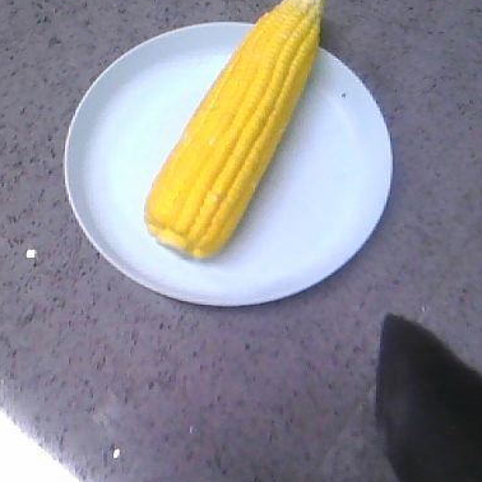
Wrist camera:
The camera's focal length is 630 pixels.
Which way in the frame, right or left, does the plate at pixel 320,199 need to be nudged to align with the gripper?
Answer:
Left
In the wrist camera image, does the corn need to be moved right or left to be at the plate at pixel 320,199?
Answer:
Right
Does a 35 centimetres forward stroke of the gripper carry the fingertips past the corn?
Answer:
Yes
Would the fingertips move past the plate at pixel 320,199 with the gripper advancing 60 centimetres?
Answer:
Yes
